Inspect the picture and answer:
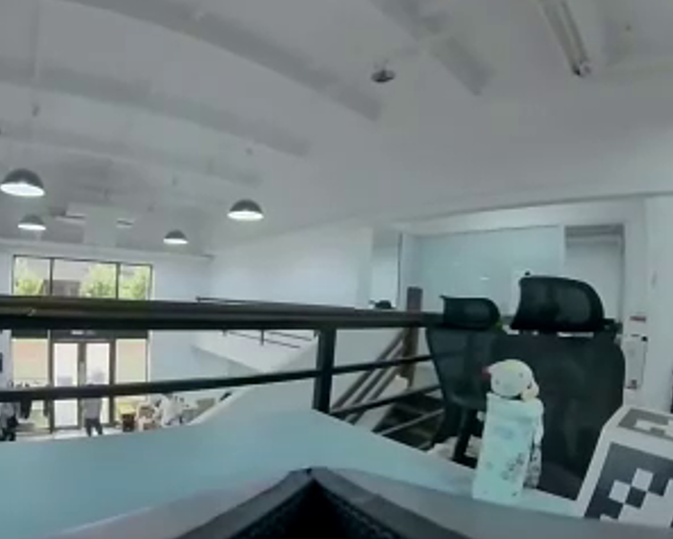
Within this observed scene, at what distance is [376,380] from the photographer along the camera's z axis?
4119mm

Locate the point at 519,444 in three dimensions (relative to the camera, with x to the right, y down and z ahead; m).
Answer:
(0.279, 0.242, 0.460)

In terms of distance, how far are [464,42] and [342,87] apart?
170.9 cm

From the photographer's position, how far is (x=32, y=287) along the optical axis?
4.569 m

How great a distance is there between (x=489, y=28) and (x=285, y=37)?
86.45 inches

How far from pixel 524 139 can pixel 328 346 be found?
435.4 centimetres

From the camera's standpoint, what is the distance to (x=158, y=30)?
2999mm

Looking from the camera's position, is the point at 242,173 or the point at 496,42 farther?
the point at 242,173

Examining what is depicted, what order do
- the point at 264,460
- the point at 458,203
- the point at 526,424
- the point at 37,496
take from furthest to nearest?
the point at 458,203, the point at 264,460, the point at 526,424, the point at 37,496

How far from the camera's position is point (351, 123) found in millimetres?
5356

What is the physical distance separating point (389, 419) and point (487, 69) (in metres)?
4.345

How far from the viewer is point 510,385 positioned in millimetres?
481

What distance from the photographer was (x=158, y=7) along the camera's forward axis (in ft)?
9.001

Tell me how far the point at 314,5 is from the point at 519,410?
3.933 m

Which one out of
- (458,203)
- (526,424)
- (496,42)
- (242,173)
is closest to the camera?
(526,424)

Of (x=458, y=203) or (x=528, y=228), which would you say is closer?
(x=458, y=203)

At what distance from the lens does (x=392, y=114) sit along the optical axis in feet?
17.176

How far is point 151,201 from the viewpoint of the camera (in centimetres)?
627.3

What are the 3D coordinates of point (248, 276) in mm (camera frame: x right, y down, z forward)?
(-1671, 117, 6424)

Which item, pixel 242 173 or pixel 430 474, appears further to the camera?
pixel 242 173

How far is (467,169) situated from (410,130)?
109.4 centimetres

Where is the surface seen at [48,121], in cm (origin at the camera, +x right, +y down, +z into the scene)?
(-411.8, -242.1, 372.6)

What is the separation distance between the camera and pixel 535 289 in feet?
3.833
